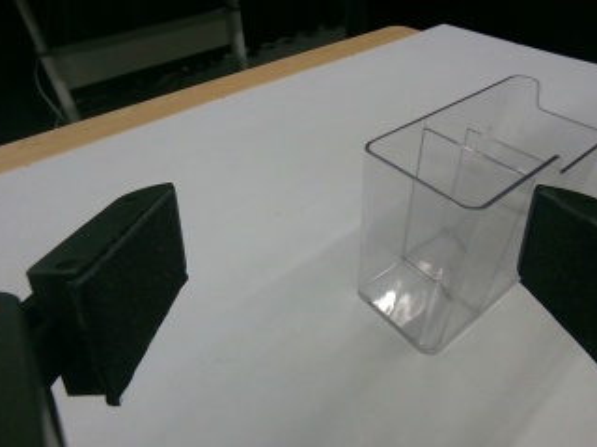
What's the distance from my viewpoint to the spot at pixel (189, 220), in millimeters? 307 millimetres
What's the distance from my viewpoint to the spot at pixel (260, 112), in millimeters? 431 millimetres
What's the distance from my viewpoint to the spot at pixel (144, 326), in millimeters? 77 millimetres
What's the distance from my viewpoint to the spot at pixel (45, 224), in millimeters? 313 millimetres
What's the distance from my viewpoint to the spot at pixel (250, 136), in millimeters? 395 millimetres
